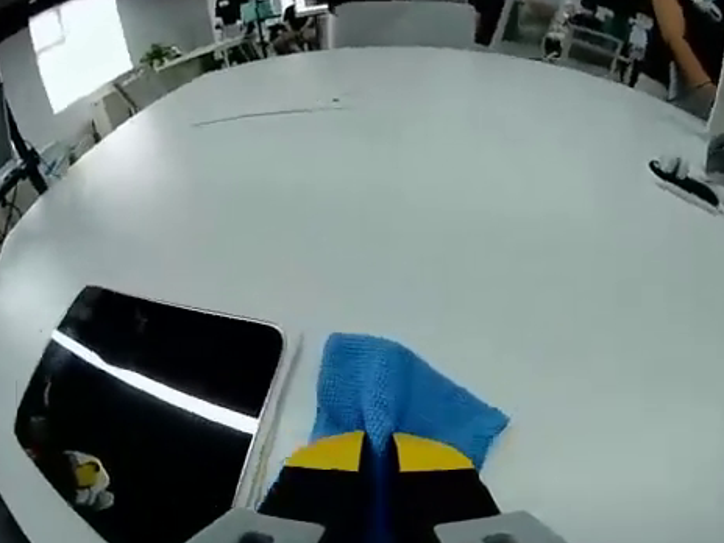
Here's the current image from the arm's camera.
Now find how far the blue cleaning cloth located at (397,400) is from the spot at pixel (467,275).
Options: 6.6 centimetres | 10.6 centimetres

10.6 centimetres

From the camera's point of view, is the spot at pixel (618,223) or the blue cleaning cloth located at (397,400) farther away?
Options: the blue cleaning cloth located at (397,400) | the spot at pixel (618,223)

the spot at pixel (618,223)

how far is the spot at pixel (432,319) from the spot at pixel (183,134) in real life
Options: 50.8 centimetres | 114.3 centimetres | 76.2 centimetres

50.8 centimetres

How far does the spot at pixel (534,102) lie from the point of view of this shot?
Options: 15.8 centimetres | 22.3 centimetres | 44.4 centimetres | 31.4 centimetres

44.4 centimetres

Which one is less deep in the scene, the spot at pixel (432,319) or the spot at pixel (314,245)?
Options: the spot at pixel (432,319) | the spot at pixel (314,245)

the spot at pixel (432,319)

